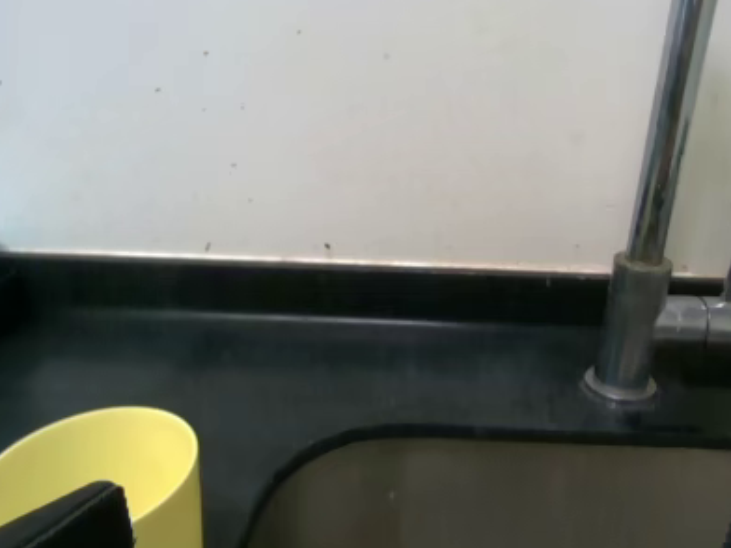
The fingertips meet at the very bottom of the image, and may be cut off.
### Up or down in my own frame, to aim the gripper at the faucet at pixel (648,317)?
In the gripper frame, pointing straight at the faucet at pixel (648,317) requires the gripper to move down.

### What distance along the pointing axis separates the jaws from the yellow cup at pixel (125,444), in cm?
Close to 14 cm.

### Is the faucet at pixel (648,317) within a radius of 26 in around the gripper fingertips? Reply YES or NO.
YES.

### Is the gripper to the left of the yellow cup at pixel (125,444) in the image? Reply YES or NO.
NO.

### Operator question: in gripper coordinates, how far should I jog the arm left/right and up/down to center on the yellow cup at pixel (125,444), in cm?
Shift 13 cm to the left and 10 cm down.

